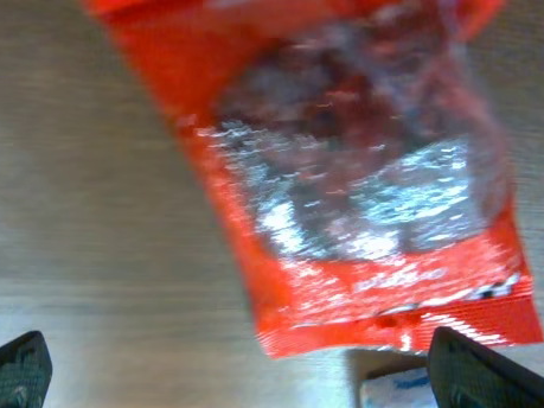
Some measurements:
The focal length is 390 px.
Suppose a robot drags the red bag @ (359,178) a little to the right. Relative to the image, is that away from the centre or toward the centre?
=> away from the centre
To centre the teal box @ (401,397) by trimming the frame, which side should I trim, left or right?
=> left
